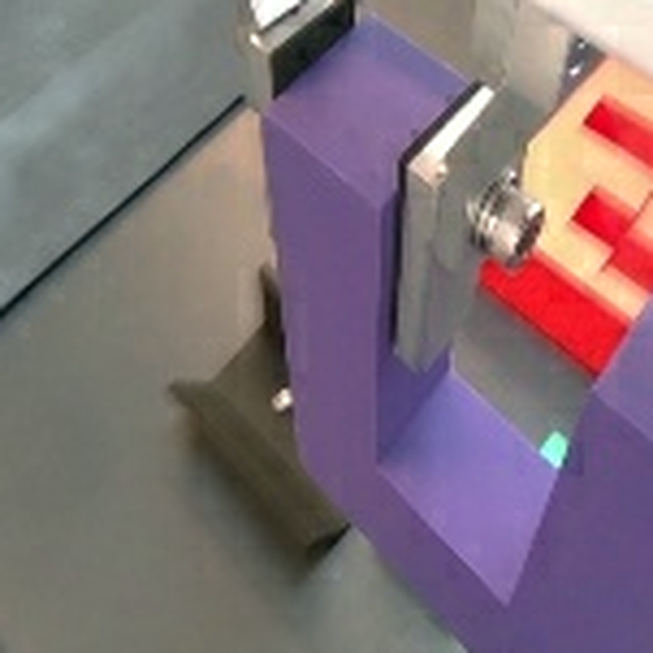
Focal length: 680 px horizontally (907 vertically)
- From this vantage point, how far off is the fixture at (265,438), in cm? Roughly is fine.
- Estimated at 43 cm.
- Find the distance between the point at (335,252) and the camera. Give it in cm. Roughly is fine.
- 13 cm or so.
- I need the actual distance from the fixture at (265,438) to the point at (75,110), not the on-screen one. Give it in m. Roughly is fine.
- approx 0.25 m
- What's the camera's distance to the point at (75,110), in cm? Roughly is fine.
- Looks like 52 cm.
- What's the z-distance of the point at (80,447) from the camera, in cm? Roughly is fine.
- Close to 44 cm.
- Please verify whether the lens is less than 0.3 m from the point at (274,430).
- nope
